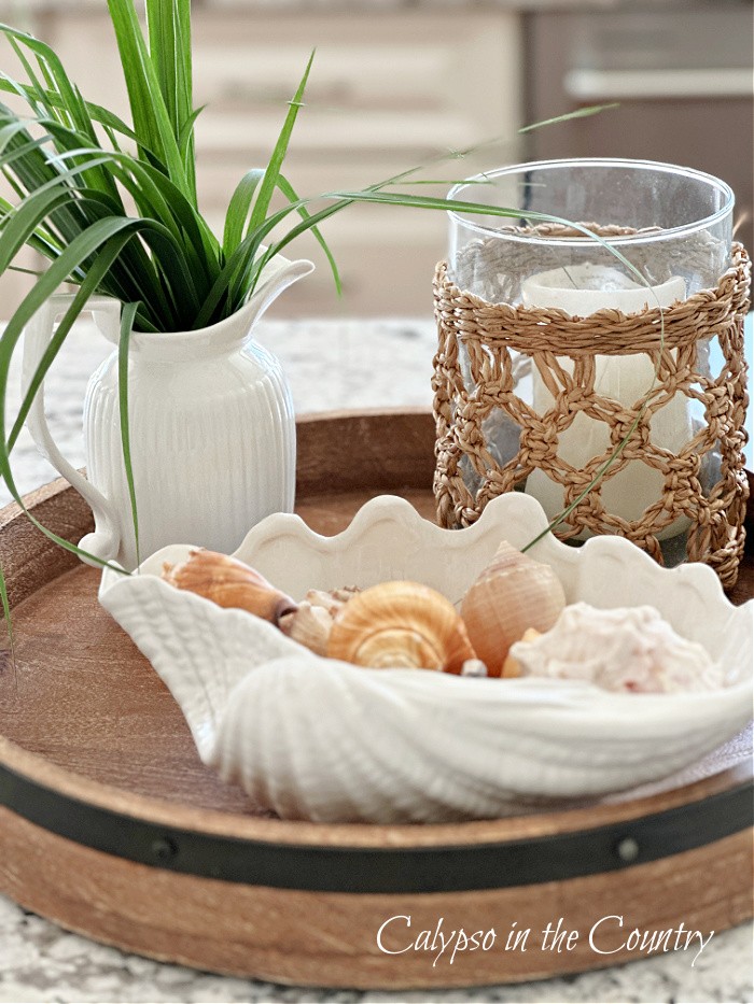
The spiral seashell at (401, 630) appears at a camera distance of 0.88 m.
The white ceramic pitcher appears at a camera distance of 1.04 m.
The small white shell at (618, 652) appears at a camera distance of 0.84 m.
